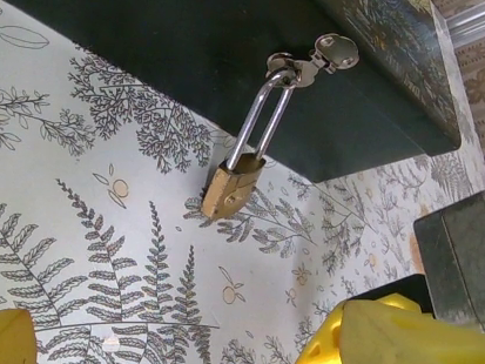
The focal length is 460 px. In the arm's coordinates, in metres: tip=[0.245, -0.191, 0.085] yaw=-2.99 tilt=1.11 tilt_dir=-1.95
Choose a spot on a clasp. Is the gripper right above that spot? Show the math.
Clasp: pixel (316, 59)
Where the gripper would land: (22, 343)
Gap right in the picture: about 0.070 m
Gap up in the picture: about 0.103 m
Picture right, in the arm's axes = (cos(yaw), sin(yaw)) = (cos(-2.99), sin(-2.99)) = (-0.989, -0.151)
Picture up, in the arm's axes = (-sin(yaw), cos(yaw)) = (0.151, -0.989)
Move = gap right * picture right + gap up * picture up = 0.070 * (-0.989, -0.151) + 0.103 * (0.151, -0.989) = (-0.054, -0.112) m
Target = tip + move = (0.245, -0.191) + (-0.054, -0.112) = (0.191, -0.303) m
Distance to move = sqrt((-0.054)^2 + (-0.112)^2) = 0.124 m
Lined up (within 0.02 m)? 0.124 >= 0.02, so no
